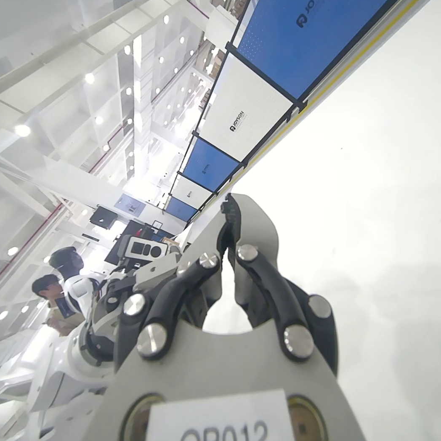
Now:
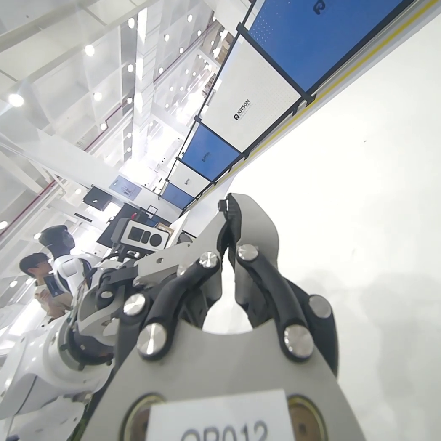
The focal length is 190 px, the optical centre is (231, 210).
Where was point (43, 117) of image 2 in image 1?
[48, 144]
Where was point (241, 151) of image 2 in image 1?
[240, 161]
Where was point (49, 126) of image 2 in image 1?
[54, 152]
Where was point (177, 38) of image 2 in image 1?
[171, 59]
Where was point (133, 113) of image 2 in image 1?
[134, 133]
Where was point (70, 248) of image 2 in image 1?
[79, 269]
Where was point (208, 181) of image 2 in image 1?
[210, 193]
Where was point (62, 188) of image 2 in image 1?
[69, 210]
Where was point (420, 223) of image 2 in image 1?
[389, 219]
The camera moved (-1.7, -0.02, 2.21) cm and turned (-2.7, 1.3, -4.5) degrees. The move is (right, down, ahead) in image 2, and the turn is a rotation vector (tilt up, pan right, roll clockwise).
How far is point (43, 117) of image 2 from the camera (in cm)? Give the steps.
Same point in image 1: (48, 144)
Lens distortion: too large to triangulate
Depth ≈ 487.4 cm
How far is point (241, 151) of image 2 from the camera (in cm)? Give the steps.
Same point in image 1: (240, 161)
Lens distortion: small
Corrected for the turn = (240, 161) rotated by (2.7, -1.3, 4.5) degrees = (240, 152)
Disparity in x = 240 - 241 = -1 px, too small to triangulate
Depth ≈ 345.9 cm
